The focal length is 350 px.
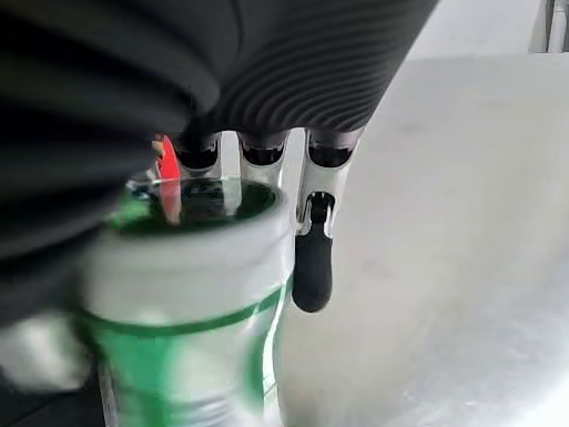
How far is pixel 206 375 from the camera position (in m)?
0.077

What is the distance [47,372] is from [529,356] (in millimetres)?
166

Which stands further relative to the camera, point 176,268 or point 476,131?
point 476,131

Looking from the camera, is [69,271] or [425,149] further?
[425,149]

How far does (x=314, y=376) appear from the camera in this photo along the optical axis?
15.0 centimetres

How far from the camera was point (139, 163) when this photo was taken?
63 mm

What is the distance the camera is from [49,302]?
6.4cm

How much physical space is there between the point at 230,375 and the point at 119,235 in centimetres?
4.3

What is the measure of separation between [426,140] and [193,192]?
27.9 cm

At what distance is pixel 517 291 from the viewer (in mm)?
172

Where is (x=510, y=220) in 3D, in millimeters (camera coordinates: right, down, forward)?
(127, 5, 215)

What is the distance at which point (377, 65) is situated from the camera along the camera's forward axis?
0.069 metres

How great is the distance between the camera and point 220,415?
0.267 feet

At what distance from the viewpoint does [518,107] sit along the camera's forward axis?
0.342 m

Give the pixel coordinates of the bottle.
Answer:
[190,375]

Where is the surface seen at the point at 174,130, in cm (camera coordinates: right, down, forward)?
(-2.1, -1.6, 6.5)

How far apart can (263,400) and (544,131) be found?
30.9cm
